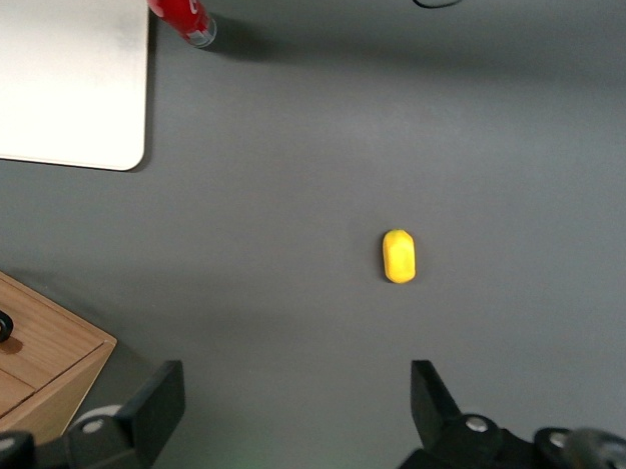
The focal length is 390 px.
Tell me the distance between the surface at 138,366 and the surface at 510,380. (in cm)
61.0cm

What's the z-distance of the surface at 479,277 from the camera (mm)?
602mm

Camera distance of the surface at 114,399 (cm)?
64.0cm

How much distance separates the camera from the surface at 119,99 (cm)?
57.0cm

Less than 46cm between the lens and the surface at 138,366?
no

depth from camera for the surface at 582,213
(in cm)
58.6cm

